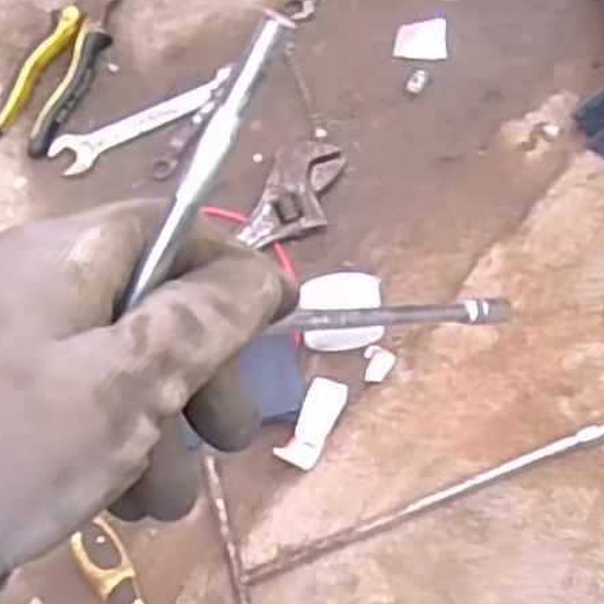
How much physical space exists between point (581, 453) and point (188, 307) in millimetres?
445

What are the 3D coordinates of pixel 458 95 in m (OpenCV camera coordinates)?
(0.130, -0.171, 0.796)

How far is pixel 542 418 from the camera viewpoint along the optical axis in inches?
25.66

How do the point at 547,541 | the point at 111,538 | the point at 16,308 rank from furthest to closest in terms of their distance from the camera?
1. the point at 111,538
2. the point at 547,541
3. the point at 16,308

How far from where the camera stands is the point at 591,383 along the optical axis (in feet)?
2.141

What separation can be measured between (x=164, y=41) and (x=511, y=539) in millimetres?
501

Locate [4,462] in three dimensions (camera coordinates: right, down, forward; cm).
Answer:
(-6.6, 3.6, 21.7)

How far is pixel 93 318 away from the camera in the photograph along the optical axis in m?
0.247

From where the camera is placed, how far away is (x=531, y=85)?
78.9cm

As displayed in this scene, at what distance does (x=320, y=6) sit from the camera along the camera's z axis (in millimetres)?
831

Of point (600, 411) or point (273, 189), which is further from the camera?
point (273, 189)

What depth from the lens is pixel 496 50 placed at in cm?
80.0

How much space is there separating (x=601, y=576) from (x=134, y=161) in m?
0.477

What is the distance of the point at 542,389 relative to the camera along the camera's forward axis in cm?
66.2

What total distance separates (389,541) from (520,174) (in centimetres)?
30.8

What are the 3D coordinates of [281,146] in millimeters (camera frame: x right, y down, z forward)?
(-16, -126, 785)

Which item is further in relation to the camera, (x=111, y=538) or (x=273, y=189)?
(x=273, y=189)

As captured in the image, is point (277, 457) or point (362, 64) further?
point (362, 64)

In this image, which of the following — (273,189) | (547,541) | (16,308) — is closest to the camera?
(16,308)

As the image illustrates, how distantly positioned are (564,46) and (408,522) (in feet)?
1.375

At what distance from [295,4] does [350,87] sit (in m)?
0.090

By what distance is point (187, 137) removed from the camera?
2.632 ft

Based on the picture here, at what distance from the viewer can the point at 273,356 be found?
2.432 ft
